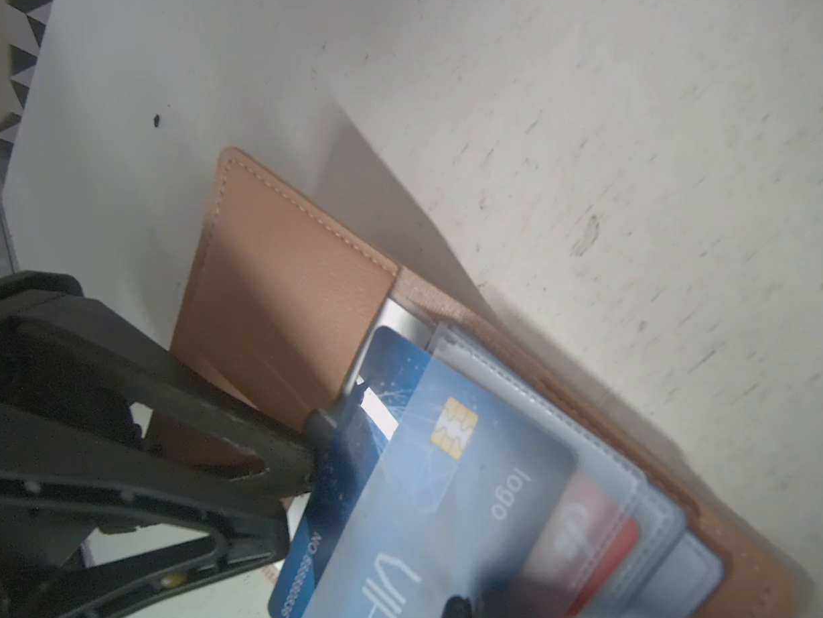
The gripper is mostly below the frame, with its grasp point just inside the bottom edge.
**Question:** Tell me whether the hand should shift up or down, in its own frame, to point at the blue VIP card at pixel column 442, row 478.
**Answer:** up

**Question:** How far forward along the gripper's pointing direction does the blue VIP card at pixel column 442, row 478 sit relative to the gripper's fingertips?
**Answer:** 1.6 cm

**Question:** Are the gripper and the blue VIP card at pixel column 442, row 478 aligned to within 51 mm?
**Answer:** yes

